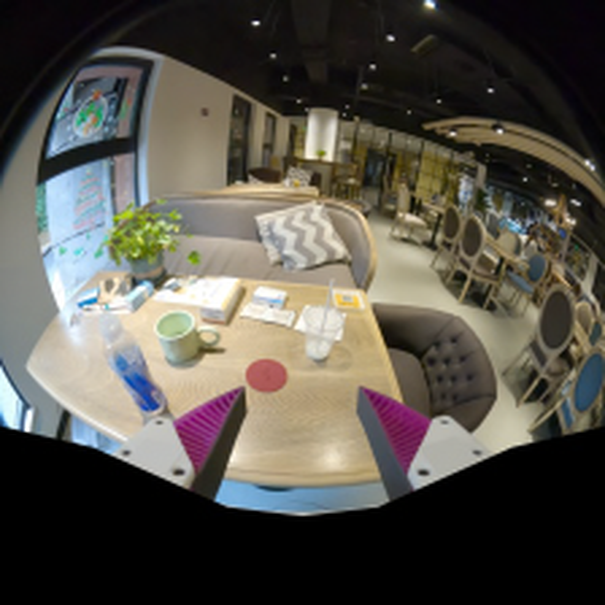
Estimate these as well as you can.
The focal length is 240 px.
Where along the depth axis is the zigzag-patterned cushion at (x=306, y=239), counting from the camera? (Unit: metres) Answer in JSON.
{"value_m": 1.388}
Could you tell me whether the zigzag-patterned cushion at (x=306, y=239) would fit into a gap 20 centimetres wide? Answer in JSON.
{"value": false}
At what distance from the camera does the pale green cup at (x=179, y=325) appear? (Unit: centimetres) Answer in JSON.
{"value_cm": 52.8}
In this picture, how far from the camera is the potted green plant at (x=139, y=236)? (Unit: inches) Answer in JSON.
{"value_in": 23.2}
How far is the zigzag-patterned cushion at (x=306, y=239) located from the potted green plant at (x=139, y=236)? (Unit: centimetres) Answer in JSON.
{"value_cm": 97.6}
